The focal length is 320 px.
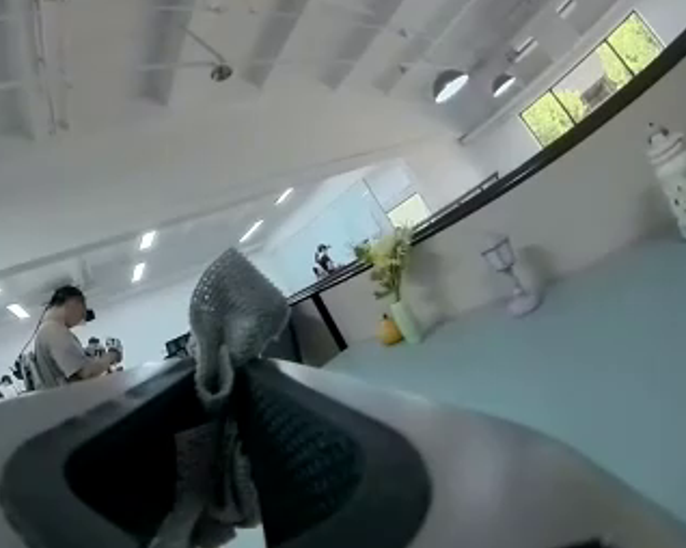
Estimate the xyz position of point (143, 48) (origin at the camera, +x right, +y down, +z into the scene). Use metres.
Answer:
(-1.745, -2.071, 2.113)

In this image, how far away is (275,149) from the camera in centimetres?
361.6

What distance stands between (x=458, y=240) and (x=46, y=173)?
3.16 meters

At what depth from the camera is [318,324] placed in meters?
1.44

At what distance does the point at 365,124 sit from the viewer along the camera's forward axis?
4.80 meters

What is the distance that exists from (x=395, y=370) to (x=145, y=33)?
3.17 metres

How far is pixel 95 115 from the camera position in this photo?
7.777 feet

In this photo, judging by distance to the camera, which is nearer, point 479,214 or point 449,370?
point 449,370

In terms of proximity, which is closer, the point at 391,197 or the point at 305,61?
the point at 305,61

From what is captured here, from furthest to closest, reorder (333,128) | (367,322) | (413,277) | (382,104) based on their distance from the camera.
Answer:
(382,104) > (333,128) > (367,322) > (413,277)

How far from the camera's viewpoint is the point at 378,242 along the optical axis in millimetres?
938

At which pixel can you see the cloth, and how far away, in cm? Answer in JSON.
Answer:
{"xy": [229, 309], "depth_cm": 9.9}

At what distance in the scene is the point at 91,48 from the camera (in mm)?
1711

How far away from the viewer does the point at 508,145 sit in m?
6.11

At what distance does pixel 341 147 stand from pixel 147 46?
282.8 centimetres

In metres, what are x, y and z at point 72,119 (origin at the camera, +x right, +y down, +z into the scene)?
(-2.581, -1.436, 2.157)

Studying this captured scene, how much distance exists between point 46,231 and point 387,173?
5192 mm

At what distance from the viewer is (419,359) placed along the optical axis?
83.8 cm
